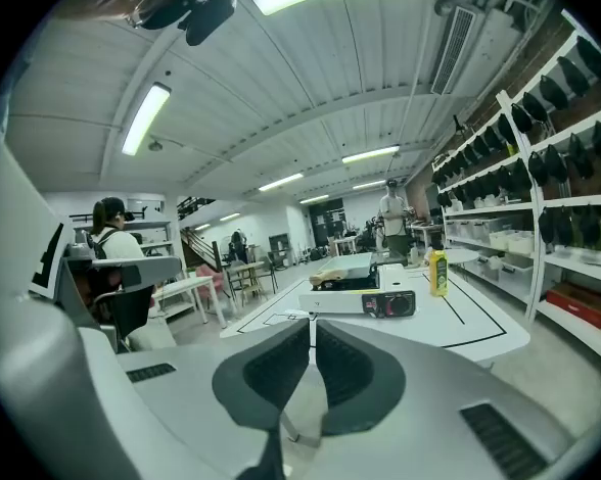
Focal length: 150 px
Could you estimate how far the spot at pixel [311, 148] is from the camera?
3214 mm.
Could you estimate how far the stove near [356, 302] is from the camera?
414 mm.
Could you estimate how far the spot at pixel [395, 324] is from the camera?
342 mm.
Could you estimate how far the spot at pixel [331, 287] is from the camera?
506 mm.
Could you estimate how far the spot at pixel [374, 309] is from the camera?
389 mm.
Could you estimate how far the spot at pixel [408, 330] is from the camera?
302 mm.
